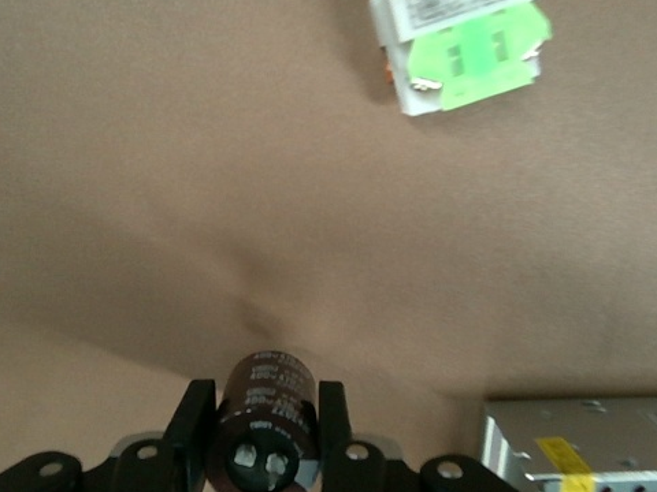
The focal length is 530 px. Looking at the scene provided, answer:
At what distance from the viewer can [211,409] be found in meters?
0.15

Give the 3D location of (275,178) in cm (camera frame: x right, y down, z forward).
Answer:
(-1.7, -2.2, 16.9)

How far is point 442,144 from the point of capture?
0.558ft

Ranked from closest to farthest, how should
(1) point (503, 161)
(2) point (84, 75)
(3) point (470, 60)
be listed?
(3) point (470, 60)
(2) point (84, 75)
(1) point (503, 161)

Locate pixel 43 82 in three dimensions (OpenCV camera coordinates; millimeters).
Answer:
(-86, -49, 152)

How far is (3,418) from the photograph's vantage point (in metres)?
0.19

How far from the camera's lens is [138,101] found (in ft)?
0.52

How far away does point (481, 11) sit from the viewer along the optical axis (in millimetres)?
127

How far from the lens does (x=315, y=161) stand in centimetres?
16.8

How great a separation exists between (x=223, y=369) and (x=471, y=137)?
0.380ft

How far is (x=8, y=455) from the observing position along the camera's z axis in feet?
0.63

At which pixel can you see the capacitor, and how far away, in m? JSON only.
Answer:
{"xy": [268, 422], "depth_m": 0.137}

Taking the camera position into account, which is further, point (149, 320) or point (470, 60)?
point (149, 320)

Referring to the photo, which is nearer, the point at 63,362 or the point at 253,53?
the point at 253,53

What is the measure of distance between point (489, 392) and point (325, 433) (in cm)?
9.4

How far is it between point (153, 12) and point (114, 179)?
52 millimetres

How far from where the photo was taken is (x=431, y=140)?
0.17 meters

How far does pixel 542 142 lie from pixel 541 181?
1.3 centimetres
